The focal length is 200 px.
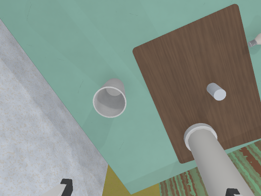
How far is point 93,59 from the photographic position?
0.51 m

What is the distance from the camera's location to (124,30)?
0.49 m

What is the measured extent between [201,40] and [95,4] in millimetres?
268

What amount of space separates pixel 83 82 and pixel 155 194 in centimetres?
133.6

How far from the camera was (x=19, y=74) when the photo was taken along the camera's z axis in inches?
26.23

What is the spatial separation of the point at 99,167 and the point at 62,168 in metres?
0.24

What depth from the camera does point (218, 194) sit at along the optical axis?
354 mm

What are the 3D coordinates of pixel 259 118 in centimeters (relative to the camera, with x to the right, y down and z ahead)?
(35.9, 5.7, 55.9)

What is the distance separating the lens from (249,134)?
1.893 feet

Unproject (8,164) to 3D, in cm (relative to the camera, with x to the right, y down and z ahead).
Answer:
(-28.9, 15.6, 47.8)

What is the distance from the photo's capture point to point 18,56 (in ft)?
2.32

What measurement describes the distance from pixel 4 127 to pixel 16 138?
43 mm

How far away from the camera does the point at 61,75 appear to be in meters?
0.53

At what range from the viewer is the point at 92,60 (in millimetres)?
515
